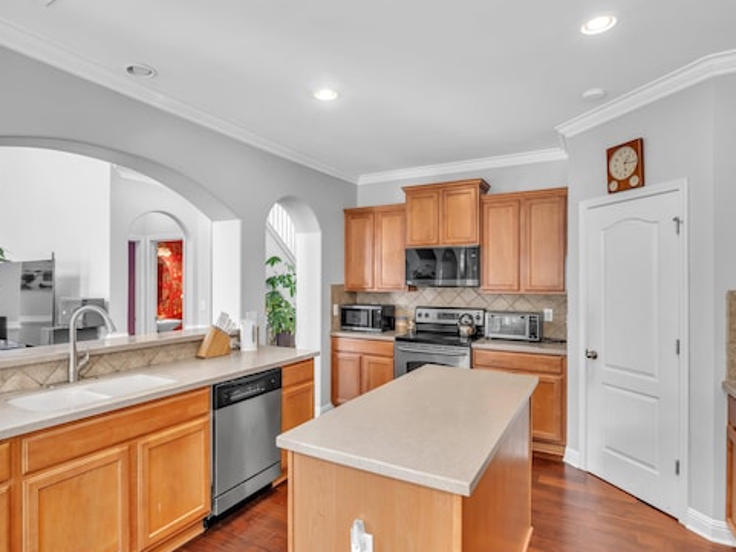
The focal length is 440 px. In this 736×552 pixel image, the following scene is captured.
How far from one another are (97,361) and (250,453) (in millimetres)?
1092

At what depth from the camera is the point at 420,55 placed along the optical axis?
2460mm

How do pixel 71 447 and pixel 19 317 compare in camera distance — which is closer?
pixel 71 447

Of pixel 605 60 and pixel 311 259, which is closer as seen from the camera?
pixel 605 60

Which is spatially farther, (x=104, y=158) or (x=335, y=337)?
(x=335, y=337)

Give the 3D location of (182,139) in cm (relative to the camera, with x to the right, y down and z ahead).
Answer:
(-132, -96, 304)

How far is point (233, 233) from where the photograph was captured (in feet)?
11.7

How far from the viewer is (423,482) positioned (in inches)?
47.9

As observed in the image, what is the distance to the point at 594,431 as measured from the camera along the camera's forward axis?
3360mm

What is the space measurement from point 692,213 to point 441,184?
218 cm

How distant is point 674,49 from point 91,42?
306 cm

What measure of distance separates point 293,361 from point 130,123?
74.6 inches

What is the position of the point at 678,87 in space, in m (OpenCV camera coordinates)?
(1.84, -1.12, 2.73)

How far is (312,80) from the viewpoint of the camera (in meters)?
2.71

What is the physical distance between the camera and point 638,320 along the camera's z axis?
3.02m

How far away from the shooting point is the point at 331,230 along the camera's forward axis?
4839mm

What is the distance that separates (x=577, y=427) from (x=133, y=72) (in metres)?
3.96

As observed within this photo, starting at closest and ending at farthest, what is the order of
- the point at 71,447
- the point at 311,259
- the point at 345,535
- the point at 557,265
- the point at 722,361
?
1. the point at 345,535
2. the point at 71,447
3. the point at 722,361
4. the point at 557,265
5. the point at 311,259

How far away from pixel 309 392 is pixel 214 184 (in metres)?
1.75

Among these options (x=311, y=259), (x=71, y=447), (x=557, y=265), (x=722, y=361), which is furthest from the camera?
(x=311, y=259)

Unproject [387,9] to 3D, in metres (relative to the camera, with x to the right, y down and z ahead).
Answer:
(0.08, -1.22, 2.03)

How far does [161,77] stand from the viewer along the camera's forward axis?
259cm

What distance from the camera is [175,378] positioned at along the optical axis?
2444 millimetres
